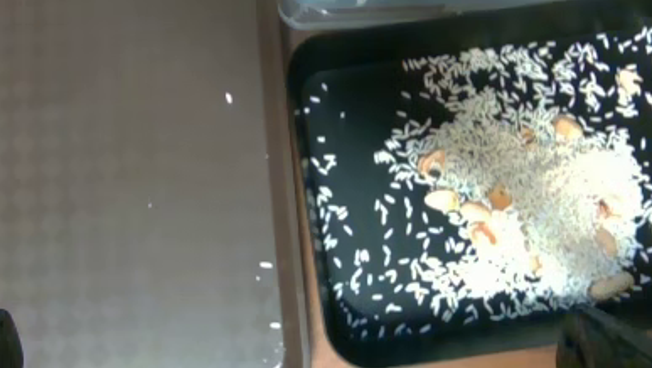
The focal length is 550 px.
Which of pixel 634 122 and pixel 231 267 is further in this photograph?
pixel 634 122

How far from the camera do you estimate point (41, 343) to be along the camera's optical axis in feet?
1.026

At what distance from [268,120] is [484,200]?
14.1 cm

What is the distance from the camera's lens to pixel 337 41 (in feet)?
1.079

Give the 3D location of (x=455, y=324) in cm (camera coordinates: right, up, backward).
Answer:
(7.5, -8.2, -33.3)

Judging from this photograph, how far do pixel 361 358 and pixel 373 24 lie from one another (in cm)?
20.2

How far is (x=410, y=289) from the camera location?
0.333 m

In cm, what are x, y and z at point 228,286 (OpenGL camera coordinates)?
(-5.9, -6.0, -32.5)

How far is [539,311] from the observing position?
33.7 centimetres

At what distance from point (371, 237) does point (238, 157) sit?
9.4cm

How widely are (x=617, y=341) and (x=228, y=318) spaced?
26.7cm

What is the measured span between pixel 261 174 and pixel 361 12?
0.121 meters

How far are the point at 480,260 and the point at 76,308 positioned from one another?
24.3 cm

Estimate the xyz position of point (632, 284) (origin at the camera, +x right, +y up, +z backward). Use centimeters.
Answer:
(18.1, -5.9, -34.4)

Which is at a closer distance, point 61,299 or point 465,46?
point 61,299

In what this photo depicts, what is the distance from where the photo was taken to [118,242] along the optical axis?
1.064ft

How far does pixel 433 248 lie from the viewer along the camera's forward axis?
0.337 metres

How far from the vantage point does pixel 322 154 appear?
341 millimetres

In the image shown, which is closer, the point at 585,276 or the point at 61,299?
the point at 61,299

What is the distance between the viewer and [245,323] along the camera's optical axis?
12.72 inches

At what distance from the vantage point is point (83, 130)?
33.2 cm
